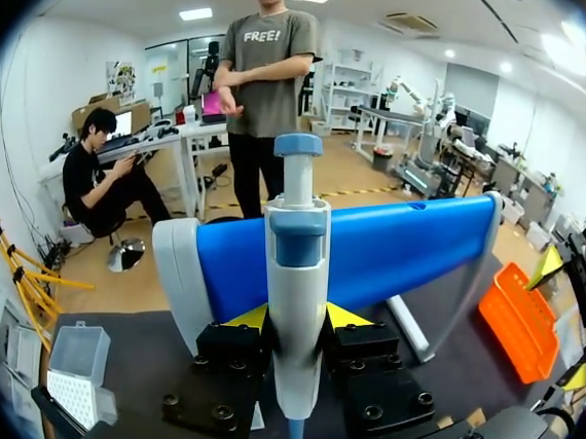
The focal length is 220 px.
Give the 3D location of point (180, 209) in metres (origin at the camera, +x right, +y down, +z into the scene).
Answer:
(-1.062, -0.100, 1.869)

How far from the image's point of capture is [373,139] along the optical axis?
4069 mm

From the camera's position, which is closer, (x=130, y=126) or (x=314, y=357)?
(x=314, y=357)

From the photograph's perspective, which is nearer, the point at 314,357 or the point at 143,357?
the point at 314,357

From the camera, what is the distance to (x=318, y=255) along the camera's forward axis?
0.08 m

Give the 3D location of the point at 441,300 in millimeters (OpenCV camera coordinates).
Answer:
(307, 167, 353)

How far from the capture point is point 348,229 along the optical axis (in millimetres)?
108

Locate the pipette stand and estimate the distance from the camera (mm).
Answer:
(408,249), 123 mm

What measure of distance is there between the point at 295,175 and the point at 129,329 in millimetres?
401

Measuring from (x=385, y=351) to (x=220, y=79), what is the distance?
101.6 cm

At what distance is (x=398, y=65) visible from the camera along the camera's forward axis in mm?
3645

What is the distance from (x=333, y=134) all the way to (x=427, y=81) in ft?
10.56

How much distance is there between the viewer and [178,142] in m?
1.26

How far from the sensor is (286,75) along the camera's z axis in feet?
2.37

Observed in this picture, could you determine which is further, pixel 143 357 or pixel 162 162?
pixel 162 162

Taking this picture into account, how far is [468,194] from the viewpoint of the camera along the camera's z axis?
2.51m

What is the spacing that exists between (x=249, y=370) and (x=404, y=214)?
11.4cm

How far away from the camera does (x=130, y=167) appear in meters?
1.00
